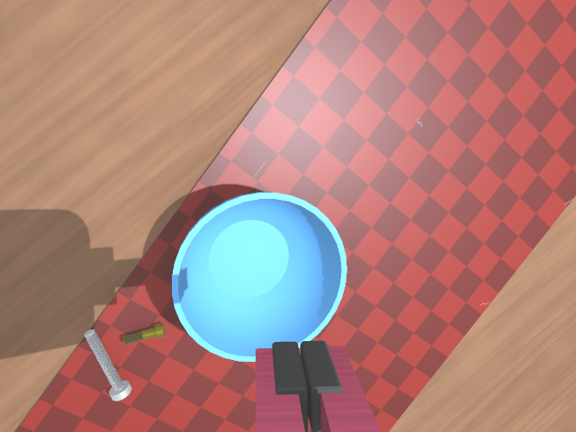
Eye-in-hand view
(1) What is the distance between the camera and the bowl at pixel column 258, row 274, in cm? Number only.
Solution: 24.7
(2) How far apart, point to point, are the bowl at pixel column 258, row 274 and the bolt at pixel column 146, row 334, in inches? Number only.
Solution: 2.7
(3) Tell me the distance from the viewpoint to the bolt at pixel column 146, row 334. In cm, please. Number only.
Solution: 23.4
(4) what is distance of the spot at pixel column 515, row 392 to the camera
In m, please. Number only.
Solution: 0.339
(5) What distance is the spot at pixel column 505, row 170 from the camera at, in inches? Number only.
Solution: 11.2
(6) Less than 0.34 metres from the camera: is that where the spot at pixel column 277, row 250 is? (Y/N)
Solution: Y.
